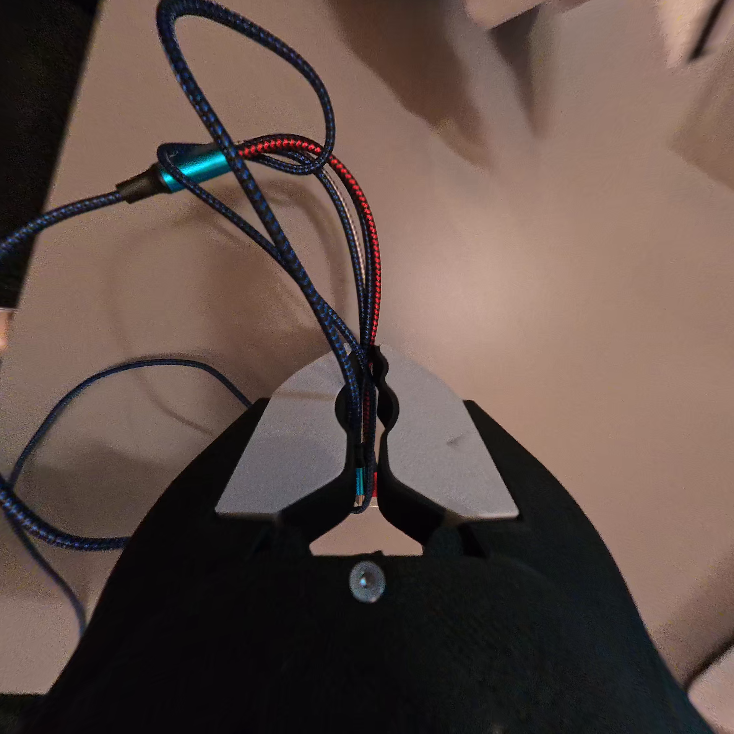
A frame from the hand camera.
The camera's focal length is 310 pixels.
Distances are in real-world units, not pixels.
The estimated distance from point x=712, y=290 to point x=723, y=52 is 119 mm.
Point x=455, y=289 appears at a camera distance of 183 mm.
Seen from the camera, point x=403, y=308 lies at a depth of 186 mm.
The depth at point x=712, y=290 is 183 mm.
